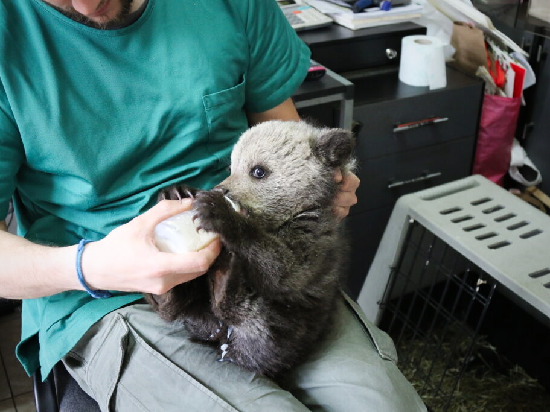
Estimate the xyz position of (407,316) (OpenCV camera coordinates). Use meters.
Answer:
(0.49, 0.41, 2.11)

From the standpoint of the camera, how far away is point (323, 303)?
123cm

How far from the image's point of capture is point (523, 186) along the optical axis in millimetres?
2519

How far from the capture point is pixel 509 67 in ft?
7.45

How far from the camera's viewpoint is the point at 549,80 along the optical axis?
2292 millimetres

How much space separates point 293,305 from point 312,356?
0.50ft

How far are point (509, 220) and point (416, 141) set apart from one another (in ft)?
1.84

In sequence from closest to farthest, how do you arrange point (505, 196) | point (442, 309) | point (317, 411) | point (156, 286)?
point (156, 286)
point (317, 411)
point (505, 196)
point (442, 309)

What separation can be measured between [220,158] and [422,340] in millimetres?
1465

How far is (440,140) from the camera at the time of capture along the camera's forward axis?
228 cm

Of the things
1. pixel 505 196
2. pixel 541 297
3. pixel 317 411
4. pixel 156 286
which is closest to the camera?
pixel 156 286

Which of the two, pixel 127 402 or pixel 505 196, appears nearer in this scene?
pixel 127 402

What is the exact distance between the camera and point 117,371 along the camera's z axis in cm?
114

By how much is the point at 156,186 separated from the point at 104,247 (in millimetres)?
281

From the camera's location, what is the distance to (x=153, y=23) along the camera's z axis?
119cm

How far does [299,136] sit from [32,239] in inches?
24.3

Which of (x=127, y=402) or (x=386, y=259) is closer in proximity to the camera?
(x=127, y=402)

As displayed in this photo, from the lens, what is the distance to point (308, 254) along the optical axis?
46.7 inches

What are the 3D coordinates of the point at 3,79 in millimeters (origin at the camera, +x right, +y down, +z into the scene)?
(-497, -231, 1037)

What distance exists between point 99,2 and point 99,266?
483 mm

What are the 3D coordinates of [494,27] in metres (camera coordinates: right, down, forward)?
(0.92, -0.75, 2.39)

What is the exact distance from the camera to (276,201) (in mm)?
1216

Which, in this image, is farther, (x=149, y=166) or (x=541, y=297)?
(x=541, y=297)
